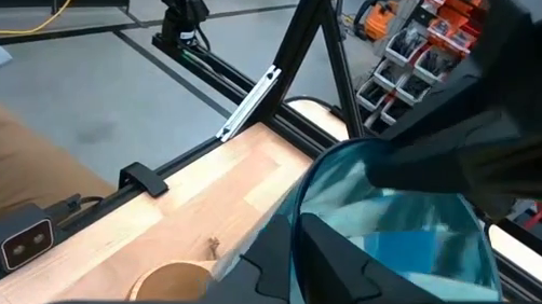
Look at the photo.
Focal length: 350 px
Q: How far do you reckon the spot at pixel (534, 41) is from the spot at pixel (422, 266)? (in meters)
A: About 0.099 m.
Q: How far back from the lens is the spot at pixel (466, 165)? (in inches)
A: About 5.2 in from the camera.
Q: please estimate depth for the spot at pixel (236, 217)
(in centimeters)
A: That's 45.8 cm.
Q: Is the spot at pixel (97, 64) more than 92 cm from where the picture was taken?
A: yes
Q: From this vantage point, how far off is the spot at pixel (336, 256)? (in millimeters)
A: 74 mm, roughly.
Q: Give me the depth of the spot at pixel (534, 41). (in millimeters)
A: Maybe 128 mm.
